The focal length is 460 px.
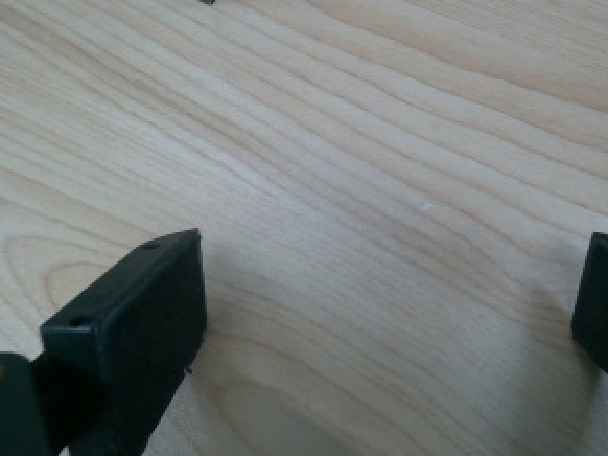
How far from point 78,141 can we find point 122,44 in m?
0.039

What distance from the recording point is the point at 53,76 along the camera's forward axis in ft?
0.480

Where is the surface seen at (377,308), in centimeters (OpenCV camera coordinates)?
(1.7, 1.8, 10.3)

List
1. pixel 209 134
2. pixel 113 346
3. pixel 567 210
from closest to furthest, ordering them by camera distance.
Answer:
pixel 113 346 < pixel 567 210 < pixel 209 134

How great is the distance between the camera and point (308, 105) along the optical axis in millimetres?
133

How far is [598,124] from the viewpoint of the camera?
0.122 meters

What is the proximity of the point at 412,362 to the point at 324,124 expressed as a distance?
6.9cm

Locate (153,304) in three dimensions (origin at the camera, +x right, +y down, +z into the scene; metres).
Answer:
(-0.023, 0.012, 0.073)

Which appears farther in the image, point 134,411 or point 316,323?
point 316,323

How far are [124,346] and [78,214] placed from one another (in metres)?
0.068

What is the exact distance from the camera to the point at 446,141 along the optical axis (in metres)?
0.123

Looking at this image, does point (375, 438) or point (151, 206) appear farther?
point (151, 206)

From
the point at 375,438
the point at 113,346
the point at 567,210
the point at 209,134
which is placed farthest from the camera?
the point at 209,134

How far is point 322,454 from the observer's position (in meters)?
0.089

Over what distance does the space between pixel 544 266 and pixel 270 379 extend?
0.069 metres

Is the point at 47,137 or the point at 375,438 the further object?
the point at 47,137

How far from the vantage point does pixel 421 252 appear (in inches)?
4.26

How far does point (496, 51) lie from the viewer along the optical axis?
0.452 ft

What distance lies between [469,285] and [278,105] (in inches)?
2.89

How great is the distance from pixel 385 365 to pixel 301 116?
7.3 centimetres

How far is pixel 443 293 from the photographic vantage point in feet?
0.337

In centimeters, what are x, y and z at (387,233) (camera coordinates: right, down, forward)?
(2.1, 0.1, 11.1)

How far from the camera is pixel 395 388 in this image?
9.4 centimetres
